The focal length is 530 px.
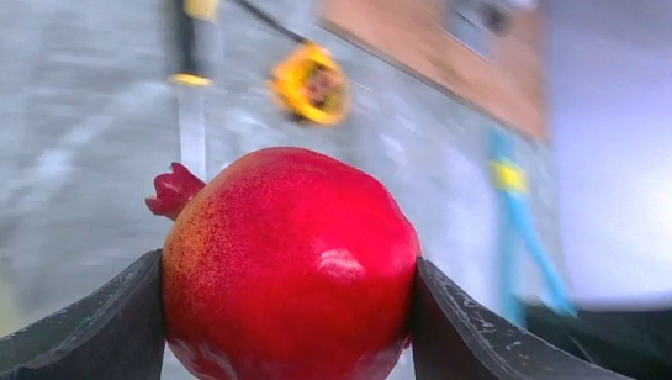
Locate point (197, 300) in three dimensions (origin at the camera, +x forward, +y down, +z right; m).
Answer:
(0.120, 0.025, -0.032)

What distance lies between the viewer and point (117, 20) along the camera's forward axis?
1.068ft

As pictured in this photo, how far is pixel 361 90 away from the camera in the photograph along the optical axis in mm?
492

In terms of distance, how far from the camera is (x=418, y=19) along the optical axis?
55.0 cm

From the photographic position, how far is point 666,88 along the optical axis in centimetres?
71.9

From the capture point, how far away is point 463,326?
96mm

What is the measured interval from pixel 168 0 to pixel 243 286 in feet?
0.959

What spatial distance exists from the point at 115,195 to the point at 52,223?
1.56 inches

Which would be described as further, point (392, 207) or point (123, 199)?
point (123, 199)

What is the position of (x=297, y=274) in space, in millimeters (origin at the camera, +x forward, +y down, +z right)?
(117, 19, -9)

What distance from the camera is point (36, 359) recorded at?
75 mm

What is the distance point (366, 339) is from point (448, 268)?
1.516ft

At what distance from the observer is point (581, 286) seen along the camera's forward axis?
31.91 inches

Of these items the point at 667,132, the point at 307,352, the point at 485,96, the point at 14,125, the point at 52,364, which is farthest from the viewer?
the point at 667,132

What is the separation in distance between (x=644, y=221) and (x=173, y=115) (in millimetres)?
675

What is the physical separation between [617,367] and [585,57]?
0.613 meters

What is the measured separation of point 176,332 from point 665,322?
0.256m

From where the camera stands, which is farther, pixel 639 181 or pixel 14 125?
pixel 639 181

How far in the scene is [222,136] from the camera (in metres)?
0.375

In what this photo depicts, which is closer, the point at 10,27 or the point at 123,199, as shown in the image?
the point at 10,27

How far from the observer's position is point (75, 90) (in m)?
0.303

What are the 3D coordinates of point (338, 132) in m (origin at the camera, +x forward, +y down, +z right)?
(0.463, -0.049, 0.002)

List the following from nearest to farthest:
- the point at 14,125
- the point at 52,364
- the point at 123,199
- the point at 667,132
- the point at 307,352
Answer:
1. the point at 52,364
2. the point at 307,352
3. the point at 14,125
4. the point at 123,199
5. the point at 667,132
